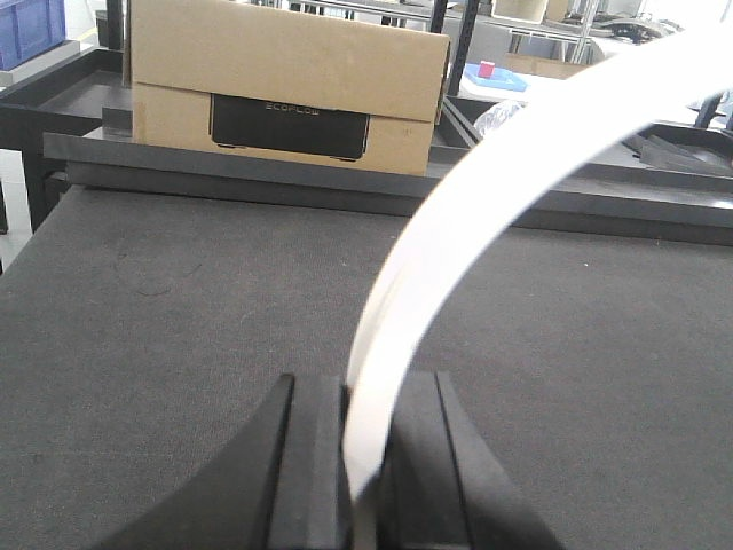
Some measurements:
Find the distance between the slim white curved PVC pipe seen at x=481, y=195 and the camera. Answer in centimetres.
8.5 cm
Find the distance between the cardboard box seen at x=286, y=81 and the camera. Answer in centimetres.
83.9 cm
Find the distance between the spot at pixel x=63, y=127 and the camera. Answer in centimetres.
118.8 cm
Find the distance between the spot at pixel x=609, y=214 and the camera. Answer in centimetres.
98.1 cm
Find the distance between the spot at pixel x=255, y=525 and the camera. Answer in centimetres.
6.8 cm
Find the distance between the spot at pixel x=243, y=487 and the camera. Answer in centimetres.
7.5 cm
